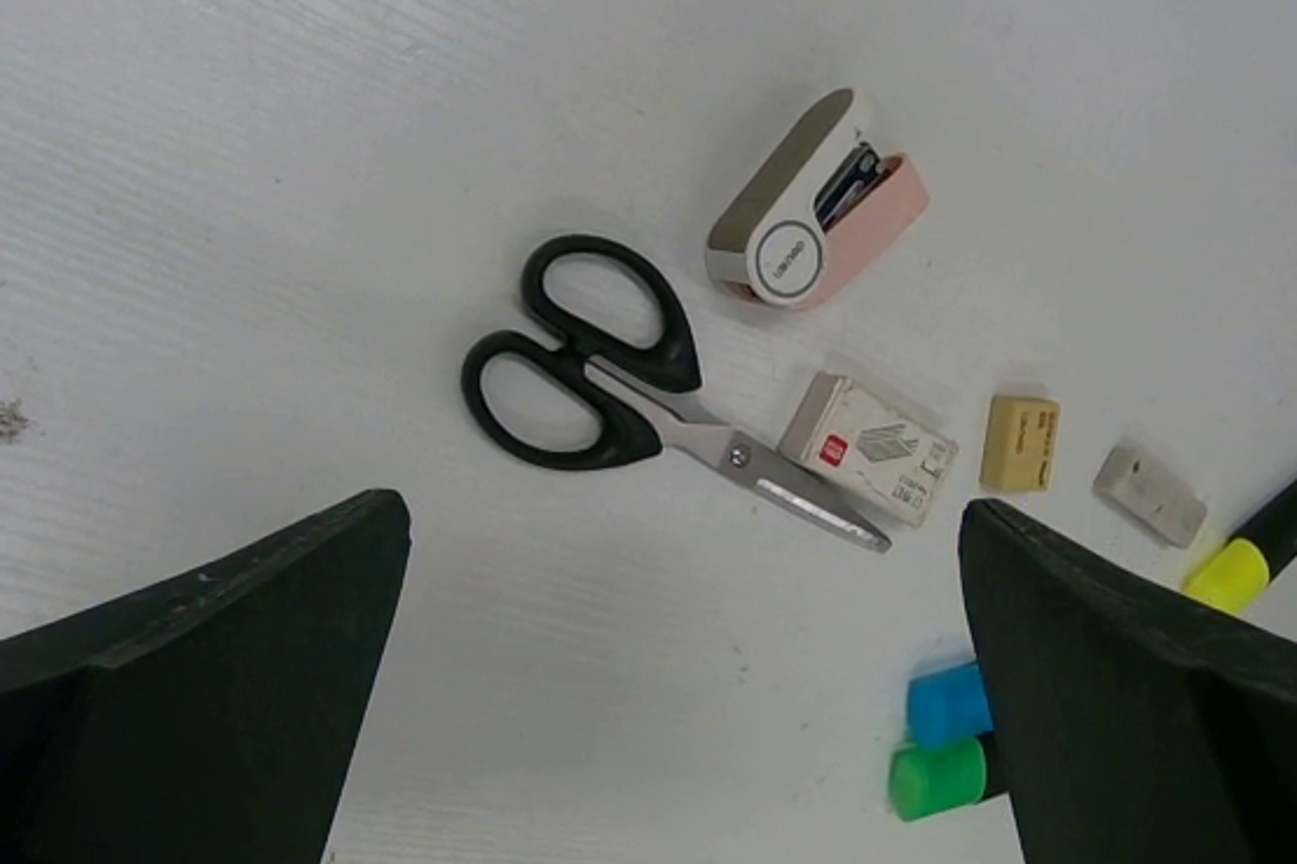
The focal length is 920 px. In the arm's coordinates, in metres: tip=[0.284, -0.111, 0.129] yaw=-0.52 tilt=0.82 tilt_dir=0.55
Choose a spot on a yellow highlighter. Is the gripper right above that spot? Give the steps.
Yellow highlighter: at (1272, 535)
Where the gripper would land: (502, 400)
Gap right in the picture ≈ 0.321 m
Gap up in the picture ≈ -0.079 m
Picture right, in the arm's axes = (cos(yaw), sin(yaw)) = (cos(-0.52), sin(-0.52)) = (0.868, -0.497)
Picture up, in the arm's axes = (-sin(yaw), cos(yaw)) = (0.497, 0.868)
Move = gap right × picture right + gap up × picture up = 0.321 × (0.868, -0.497) + (-0.079) × (0.497, 0.868) = (0.239, -0.228) m
New position = tip + move = (0.284, -0.111) + (0.239, -0.228) = (0.523, -0.339) m
Length of the move = √(0.239² + (-0.228)²) = 0.330 m
Lined up (within 0.02 m)? 0.330 ≥ 0.02, so no
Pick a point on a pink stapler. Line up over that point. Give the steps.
Pink stapler: at (811, 218)
Where the gripper would land: (502, 400)
Gap right in the picture ≈ 0.079 m
Gap up in the picture ≈ 0.049 m
Picture right, in the arm's axes = (cos(yaw), sin(yaw)) = (cos(-0.52), sin(-0.52)) = (0.868, -0.497)
Picture up, in the arm's axes = (-sin(yaw), cos(yaw)) = (0.497, 0.868)
Move = gap right × picture right + gap up × picture up = 0.079 × (0.868, -0.497) + 0.049 × (0.497, 0.868) = (0.093, 0.003) m
New position = tip + move = (0.284, -0.111) + (0.093, 0.003) = (0.377, -0.108) m
Length of the move = √(0.093² + 0.003²) = 0.093 m
Lined up before moving (within 0.02 m)? 0.093 ≥ 0.02, so no
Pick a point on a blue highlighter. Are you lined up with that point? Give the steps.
Blue highlighter: at (951, 703)
Where the gripper would land: (502, 400)
Gap right in the picture ≈ 0.152 m
Gap up in the picture ≈ -0.118 m
Picture right, in the arm's axes = (cos(yaw), sin(yaw)) = (cos(-0.52), sin(-0.52)) = (0.868, -0.497)
Picture up, in the arm's axes = (-sin(yaw), cos(yaw)) = (0.497, 0.868)
Move = gap right × picture right + gap up × picture up = 0.152 × (0.868, -0.497) + (-0.118) × (0.497, 0.868) = (0.073, -0.178) m
New position = tip + move = (0.284, -0.111) + (0.073, -0.178) = (0.357, -0.289) m
Length of the move = √(0.073² + (-0.178)²) = 0.192 m
Lined up (within 0.02 m)? 0.192 ≥ 0.02, so no
